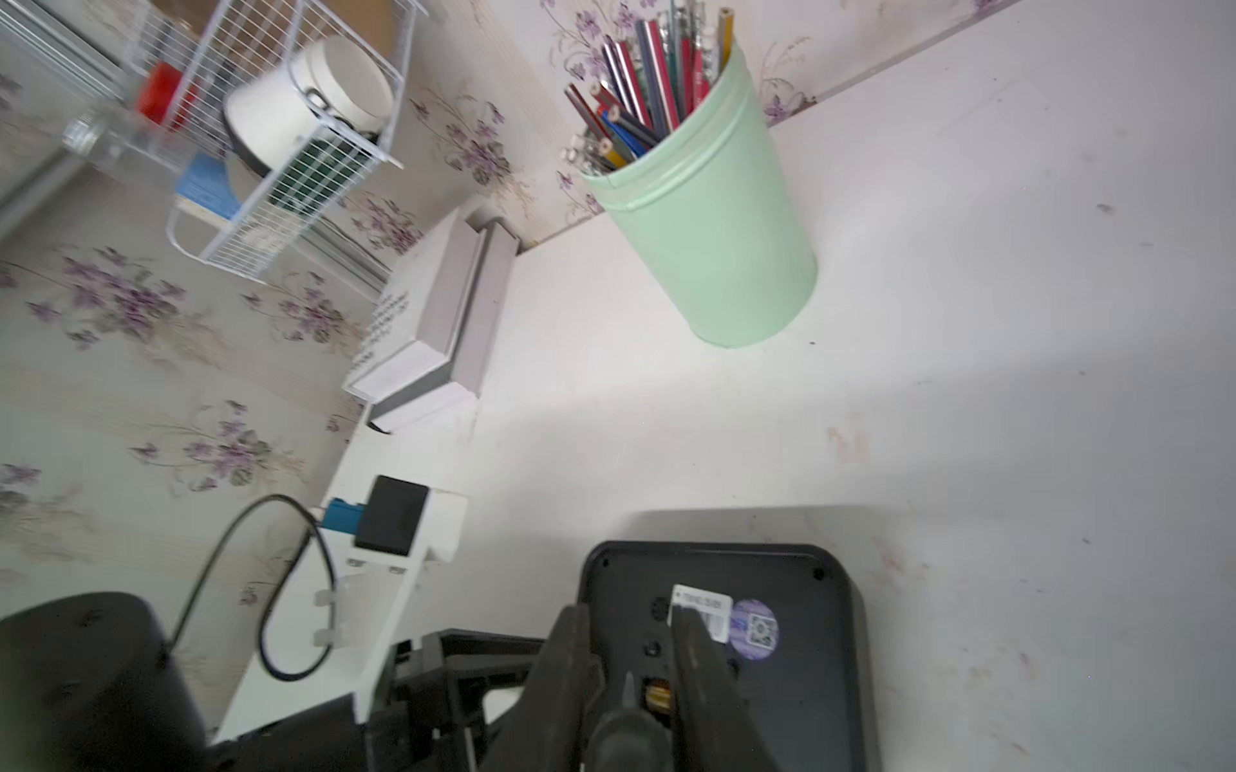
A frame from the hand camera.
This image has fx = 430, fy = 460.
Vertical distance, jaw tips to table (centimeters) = 16.6
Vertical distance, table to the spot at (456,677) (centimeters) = 11.7
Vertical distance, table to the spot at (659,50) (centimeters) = 16.3
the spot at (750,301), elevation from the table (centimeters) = 4.0
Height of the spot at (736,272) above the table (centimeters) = 6.7
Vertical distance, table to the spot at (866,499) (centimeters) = 0.0
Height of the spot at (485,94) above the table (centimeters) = 15.7
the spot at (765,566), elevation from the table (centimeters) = 3.6
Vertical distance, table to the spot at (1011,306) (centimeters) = 0.0
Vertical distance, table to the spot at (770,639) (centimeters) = 3.7
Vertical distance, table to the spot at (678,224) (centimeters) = 11.7
